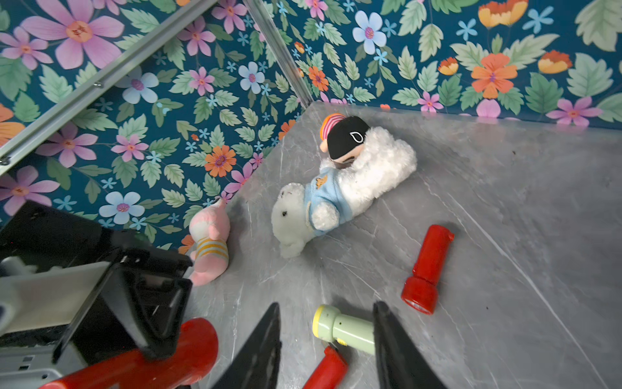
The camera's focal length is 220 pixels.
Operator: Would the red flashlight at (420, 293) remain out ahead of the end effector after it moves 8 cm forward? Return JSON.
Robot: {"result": true}
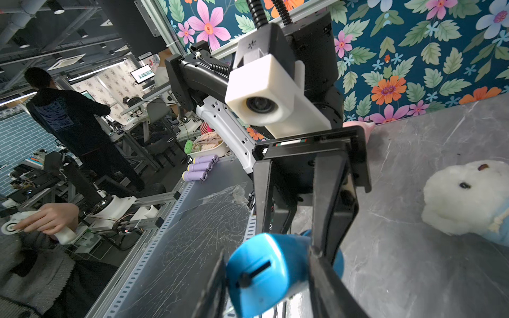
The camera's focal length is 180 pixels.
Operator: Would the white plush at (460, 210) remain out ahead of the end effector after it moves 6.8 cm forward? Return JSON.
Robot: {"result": true}
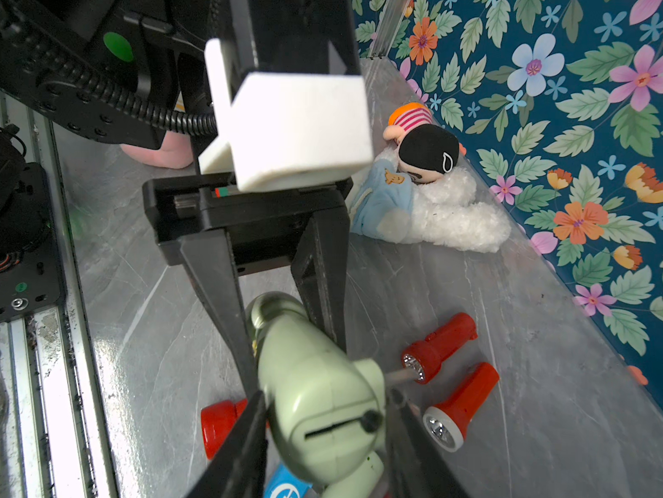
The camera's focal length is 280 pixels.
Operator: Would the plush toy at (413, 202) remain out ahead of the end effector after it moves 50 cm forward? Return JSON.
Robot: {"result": false}
